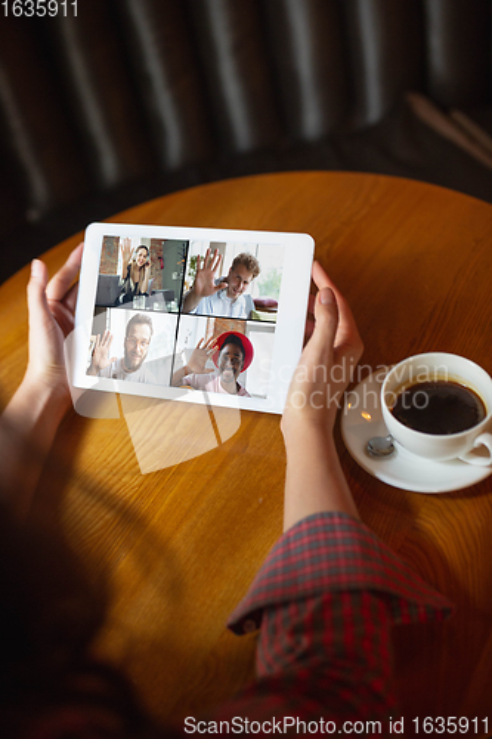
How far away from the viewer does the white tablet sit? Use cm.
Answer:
60.0 centimeters
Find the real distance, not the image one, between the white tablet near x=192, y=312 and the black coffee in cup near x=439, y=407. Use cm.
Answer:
23.1 centimeters
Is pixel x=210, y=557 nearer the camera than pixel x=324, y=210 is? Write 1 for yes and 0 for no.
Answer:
1
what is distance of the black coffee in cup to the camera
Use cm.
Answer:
50.5 centimeters
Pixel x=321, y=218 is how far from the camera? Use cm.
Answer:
70.5 centimeters
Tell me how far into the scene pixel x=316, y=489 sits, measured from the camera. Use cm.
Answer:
48.3 centimeters
